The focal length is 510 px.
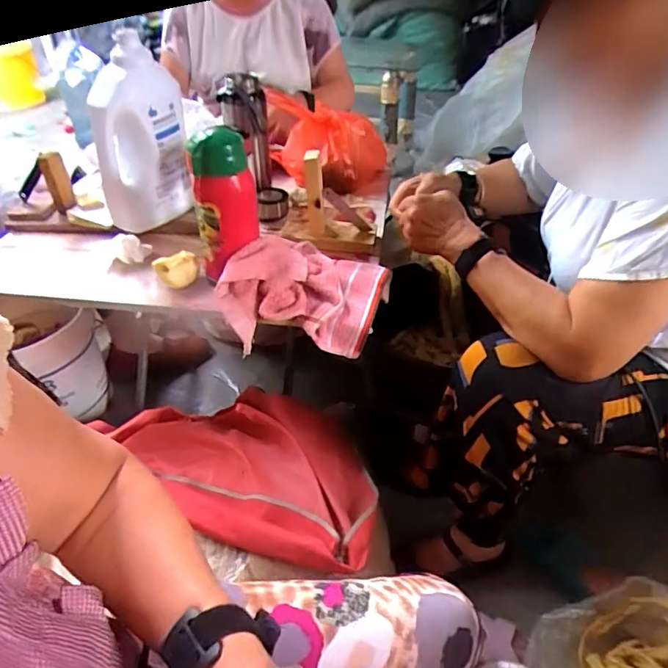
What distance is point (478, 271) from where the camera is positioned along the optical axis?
67.0cm

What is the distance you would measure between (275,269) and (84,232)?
36.5 cm

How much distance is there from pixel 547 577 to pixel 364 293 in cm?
61.9

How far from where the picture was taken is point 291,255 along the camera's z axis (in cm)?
68.9

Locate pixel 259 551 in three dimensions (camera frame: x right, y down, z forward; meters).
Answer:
(-0.096, 0.281, 0.658)

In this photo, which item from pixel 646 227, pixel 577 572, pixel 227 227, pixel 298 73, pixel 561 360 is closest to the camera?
pixel 646 227

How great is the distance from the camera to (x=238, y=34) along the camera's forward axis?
1.175m

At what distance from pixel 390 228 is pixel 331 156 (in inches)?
10.77

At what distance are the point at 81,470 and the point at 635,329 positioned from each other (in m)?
0.554

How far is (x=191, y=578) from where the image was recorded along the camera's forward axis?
0.321 metres

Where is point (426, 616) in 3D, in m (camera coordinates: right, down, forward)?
(0.077, 0.236, 0.426)

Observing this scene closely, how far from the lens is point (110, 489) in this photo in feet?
1.160

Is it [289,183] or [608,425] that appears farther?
[289,183]

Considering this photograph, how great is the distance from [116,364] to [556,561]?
3.383ft

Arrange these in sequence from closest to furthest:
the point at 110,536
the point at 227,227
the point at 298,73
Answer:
the point at 110,536
the point at 227,227
the point at 298,73

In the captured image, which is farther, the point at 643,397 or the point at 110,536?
the point at 643,397

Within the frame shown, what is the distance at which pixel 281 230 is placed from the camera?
0.829 metres

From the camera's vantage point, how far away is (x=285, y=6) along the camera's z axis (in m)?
1.119

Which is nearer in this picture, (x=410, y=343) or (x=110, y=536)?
(x=110, y=536)

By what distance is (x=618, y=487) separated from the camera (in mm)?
933

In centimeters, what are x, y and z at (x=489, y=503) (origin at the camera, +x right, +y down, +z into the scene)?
(22.6, 24.5, 73.8)

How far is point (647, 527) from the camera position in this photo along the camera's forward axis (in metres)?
0.904

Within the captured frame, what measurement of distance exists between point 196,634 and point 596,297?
0.499 m
